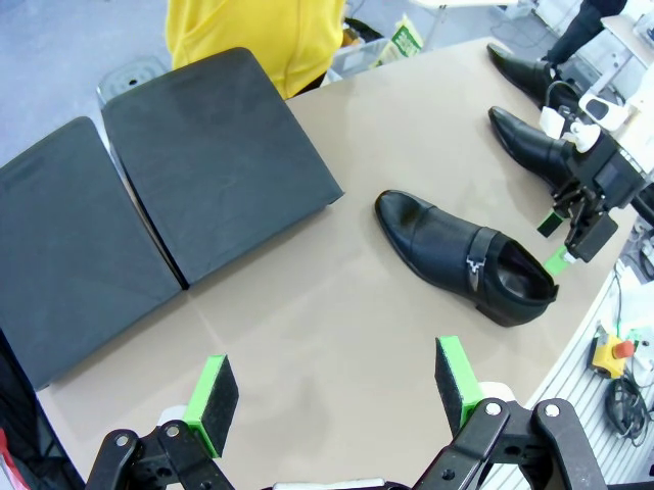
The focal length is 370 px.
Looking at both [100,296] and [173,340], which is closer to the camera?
[100,296]

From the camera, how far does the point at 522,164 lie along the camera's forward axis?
626mm

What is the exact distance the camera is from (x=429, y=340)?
0.464m

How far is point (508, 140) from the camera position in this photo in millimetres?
618

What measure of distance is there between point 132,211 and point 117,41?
2101mm

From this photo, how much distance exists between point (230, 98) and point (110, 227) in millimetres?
210

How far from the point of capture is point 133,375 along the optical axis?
37.3cm

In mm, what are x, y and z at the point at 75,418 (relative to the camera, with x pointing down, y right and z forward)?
(199, -303, 334)

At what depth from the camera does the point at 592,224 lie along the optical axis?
347 millimetres

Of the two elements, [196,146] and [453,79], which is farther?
[453,79]

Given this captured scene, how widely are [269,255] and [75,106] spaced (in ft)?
5.825

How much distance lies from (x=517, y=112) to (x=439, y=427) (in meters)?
0.648

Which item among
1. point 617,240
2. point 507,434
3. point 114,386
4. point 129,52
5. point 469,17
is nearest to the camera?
point 507,434

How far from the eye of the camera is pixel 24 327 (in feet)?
0.968

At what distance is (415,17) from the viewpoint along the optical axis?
228.7cm

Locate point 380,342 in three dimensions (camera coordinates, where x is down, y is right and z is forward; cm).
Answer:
(11.5, 6.2, 45.1)

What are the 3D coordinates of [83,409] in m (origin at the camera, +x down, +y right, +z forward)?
(0.189, -0.293, 0.341)

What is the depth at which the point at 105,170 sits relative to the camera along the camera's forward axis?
0.355 metres

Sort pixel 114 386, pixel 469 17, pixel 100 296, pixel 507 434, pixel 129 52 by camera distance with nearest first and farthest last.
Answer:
pixel 507 434, pixel 100 296, pixel 114 386, pixel 129 52, pixel 469 17

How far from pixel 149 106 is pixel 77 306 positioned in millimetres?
244

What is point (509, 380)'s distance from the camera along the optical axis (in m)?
0.462

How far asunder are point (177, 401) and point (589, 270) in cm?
69.7

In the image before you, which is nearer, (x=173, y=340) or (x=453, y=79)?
(x=173, y=340)
